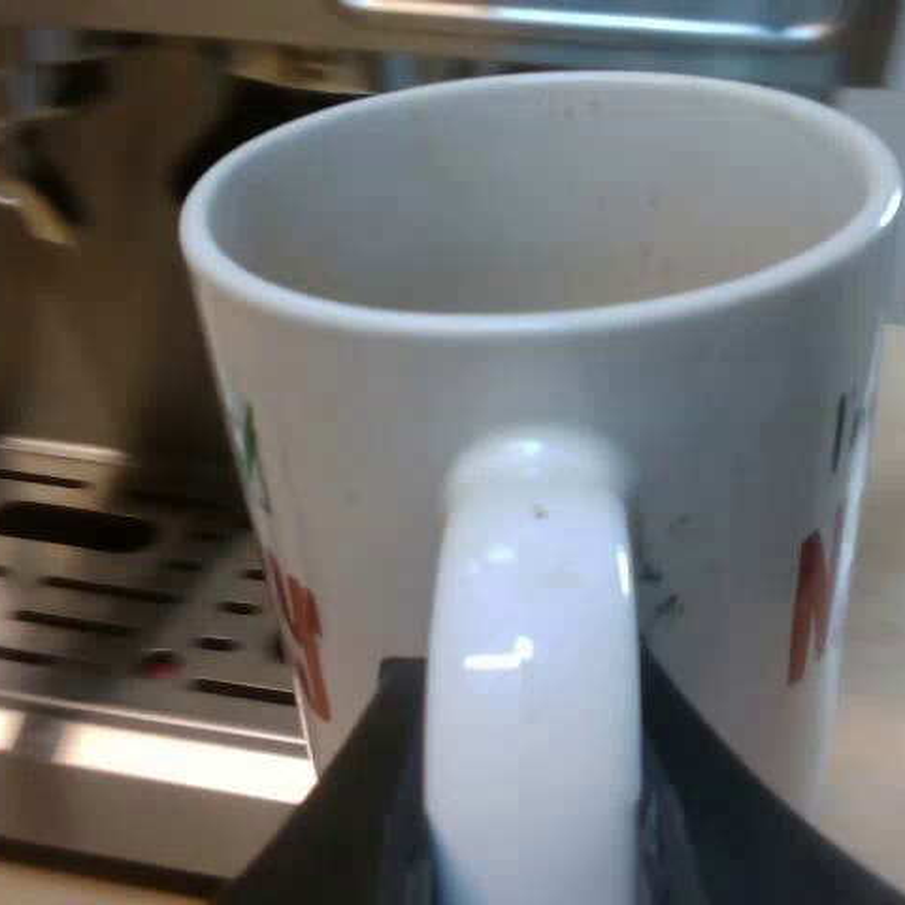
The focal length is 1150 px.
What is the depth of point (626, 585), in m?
0.098
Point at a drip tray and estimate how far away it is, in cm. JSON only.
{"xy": [87, 677], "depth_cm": 31.6}
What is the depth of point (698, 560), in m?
0.132
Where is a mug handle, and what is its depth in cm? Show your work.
Position in the image: (532, 674)
Edge pixels: (428, 667), (638, 667)
Size in pixels = 638 - 428 = 210 px
Real size ≈ 1.7 cm
Depth = focal length * real size / size in pixels = 1150 * 1.7 / 210 = 9.3 cm
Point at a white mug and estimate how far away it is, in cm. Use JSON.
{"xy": [540, 329], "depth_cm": 11.0}
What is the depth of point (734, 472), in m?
0.128
